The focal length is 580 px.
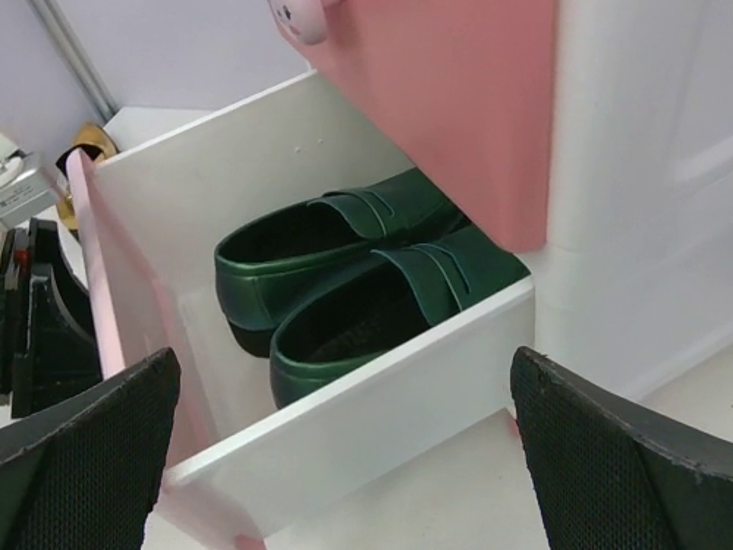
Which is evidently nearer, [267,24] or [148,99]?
[267,24]

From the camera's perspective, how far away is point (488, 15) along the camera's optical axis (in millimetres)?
193

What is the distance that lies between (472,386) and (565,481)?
25.0cm

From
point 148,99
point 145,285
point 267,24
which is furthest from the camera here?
point 148,99

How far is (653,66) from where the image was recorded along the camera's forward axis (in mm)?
197

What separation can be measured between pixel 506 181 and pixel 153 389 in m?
0.167

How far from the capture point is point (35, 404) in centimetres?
34.7

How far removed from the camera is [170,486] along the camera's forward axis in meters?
0.270

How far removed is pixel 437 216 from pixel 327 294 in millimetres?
131

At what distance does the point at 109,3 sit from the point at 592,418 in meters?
1.024

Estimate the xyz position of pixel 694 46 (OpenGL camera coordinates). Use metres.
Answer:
(0.112, 0.079, -0.199)

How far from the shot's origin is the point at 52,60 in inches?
38.27

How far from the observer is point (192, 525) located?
12.17 inches

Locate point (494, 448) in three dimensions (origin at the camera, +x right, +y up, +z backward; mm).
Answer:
(113, -153, -506)

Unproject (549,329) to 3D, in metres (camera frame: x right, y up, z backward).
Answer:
(0.097, -0.029, -0.308)

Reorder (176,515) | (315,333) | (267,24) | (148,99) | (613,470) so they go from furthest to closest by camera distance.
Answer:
(148,99), (267,24), (315,333), (176,515), (613,470)

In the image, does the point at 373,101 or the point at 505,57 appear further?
the point at 373,101

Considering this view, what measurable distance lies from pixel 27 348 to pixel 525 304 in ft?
0.949

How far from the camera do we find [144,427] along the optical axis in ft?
0.400

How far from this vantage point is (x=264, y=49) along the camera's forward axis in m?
0.864

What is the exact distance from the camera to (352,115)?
53.3 centimetres

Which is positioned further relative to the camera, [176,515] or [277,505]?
[277,505]

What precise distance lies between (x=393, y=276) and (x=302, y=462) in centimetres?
16.6
